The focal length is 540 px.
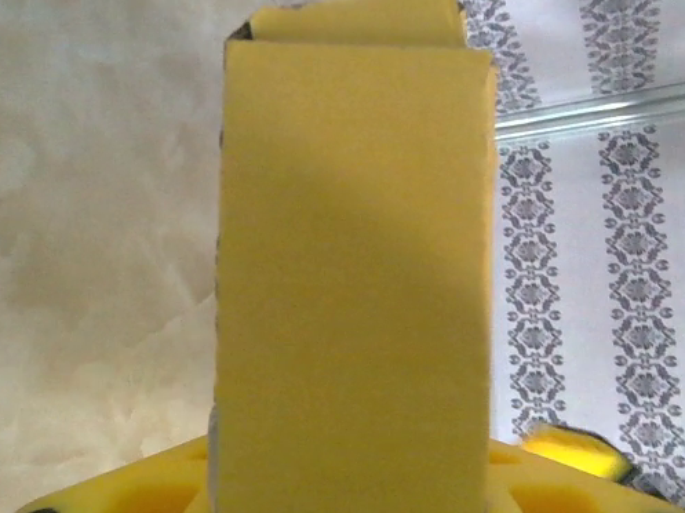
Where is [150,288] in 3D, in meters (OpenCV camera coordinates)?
(-0.084, 0.014, 0.239)

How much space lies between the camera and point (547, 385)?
2.353ft

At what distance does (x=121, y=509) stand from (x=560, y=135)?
2.576 ft

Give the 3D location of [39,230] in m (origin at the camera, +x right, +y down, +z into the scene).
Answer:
(-0.109, -0.009, 0.195)

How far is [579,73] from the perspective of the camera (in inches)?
25.38

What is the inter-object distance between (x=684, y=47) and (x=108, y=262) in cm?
63.9

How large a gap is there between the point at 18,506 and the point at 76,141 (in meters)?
0.13

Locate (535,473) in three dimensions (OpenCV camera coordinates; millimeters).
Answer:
(26, 29, 73)

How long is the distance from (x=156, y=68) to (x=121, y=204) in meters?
0.07

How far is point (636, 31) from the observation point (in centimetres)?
55.6

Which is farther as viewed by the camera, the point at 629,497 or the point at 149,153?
the point at 149,153

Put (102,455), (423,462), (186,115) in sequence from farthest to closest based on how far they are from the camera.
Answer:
1. (186,115)
2. (102,455)
3. (423,462)

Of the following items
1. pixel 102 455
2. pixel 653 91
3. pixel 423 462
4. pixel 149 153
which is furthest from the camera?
pixel 653 91

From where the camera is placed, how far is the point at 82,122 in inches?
8.43

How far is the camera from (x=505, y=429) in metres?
0.73

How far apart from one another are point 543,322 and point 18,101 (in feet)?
2.23

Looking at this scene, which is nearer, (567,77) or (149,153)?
(149,153)

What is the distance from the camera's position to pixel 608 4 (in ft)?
1.68

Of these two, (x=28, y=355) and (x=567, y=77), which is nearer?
(x=28, y=355)

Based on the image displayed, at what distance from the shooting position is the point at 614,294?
2.279ft

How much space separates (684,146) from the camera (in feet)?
2.23

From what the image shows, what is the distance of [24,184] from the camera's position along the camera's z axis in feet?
0.63

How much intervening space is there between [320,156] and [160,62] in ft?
0.75
